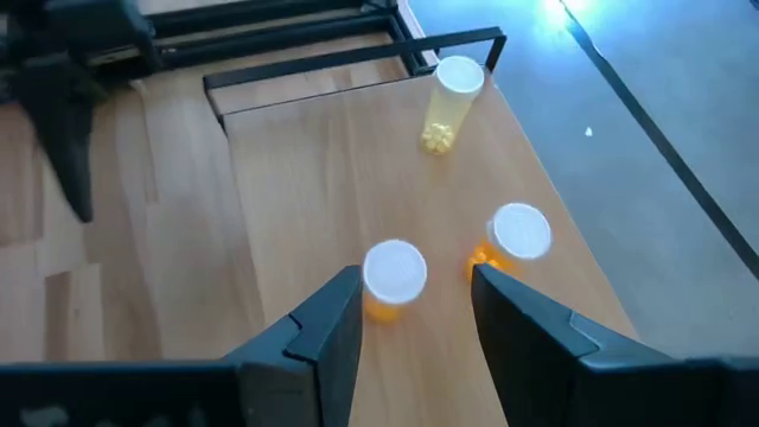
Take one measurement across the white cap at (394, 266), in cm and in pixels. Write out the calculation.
Physical span ≈ 2.6 cm
Opposite edges: (394, 240), (394, 304)
Span in the image = 304 - 240 = 64 px
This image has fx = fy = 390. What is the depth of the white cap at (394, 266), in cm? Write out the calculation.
Depth = focal length × physical span / span in the image = 390 × 2.6 / 64 = 15.8 cm
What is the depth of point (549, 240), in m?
0.167
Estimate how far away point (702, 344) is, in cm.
122.7
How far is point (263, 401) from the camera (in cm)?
3.8
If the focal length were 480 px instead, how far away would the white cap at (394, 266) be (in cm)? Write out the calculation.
Depth = focal length × physical span / span in the image = 480 × 2.6 / 64 = 19.5 cm
